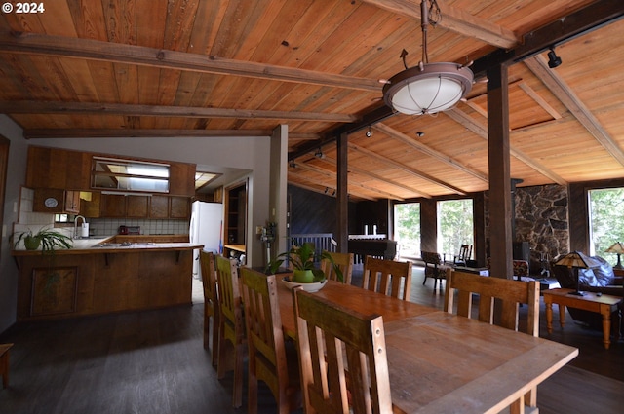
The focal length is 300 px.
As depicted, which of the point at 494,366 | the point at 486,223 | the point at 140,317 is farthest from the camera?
the point at 486,223

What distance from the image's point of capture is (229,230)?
7.36 metres

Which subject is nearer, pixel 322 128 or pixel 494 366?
pixel 494 366

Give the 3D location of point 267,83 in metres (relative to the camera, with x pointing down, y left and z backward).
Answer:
(-1.32, 0.47, -3.15)

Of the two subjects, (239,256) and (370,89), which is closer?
(370,89)

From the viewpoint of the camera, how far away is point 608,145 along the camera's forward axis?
4.68 m

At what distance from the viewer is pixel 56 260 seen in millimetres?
3648

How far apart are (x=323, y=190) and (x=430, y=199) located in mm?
3836

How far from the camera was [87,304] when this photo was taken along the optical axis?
3811mm

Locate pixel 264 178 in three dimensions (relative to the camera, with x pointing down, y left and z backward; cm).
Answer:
(-49, 81, -511)

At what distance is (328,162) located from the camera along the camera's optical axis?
25.4ft

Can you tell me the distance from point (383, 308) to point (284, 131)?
11.9ft

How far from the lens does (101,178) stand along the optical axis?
4195mm

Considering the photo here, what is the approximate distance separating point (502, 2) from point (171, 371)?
3867 mm

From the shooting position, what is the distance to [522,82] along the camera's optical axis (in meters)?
3.36

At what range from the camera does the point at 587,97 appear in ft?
12.0

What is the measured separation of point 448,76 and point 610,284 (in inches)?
190

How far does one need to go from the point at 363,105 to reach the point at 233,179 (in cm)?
314

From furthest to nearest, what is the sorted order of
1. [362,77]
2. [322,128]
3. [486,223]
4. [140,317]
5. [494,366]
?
[486,223], [322,128], [140,317], [362,77], [494,366]

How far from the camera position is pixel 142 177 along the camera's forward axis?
177 inches

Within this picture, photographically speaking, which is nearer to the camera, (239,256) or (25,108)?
(25,108)

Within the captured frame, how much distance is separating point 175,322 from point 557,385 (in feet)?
12.9

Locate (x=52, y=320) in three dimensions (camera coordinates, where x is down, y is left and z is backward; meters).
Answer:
(1.39, 3.18, -3.62)
